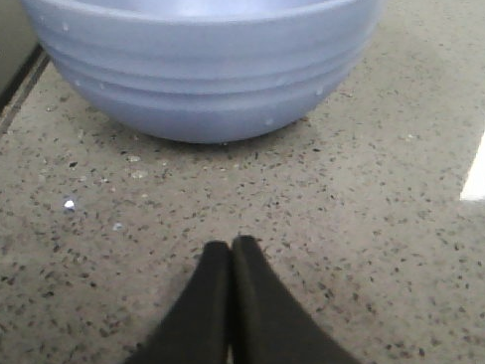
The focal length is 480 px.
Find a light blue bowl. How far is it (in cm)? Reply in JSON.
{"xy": [204, 34], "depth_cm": 13.9}
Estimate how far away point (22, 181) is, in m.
0.191
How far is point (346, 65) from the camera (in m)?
0.177
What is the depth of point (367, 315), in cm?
14.8
